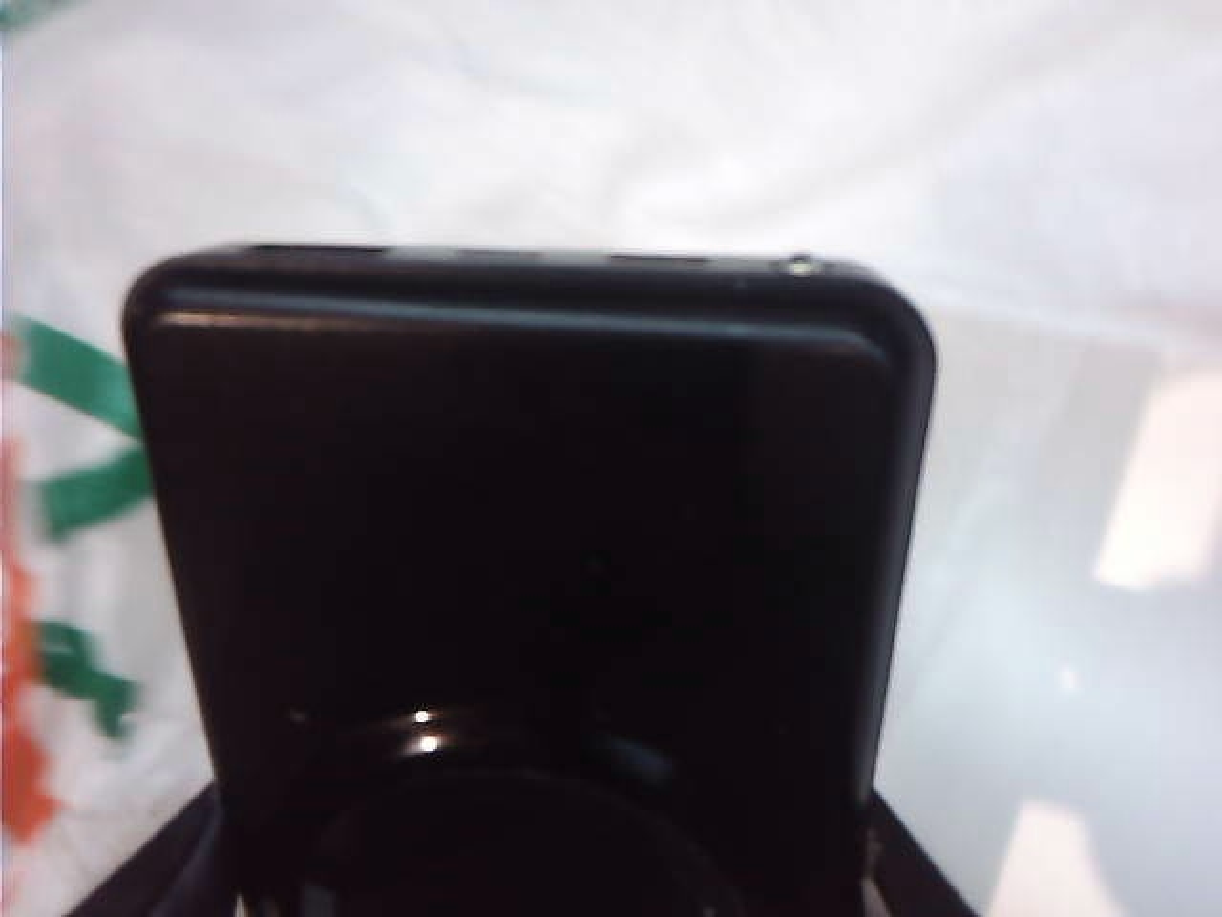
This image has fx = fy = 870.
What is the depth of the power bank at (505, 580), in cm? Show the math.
Physical span ≈ 6.7 cm
Edge pixels: (174, 580), (902, 580)
Apparent span = 902 - 174 = 728 px
Distance = focal length · physical span / apparent span = 870 · 6.7 / 728 = 8.0 cm
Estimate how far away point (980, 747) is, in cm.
17.7
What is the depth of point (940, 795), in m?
0.181
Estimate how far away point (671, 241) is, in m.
0.218
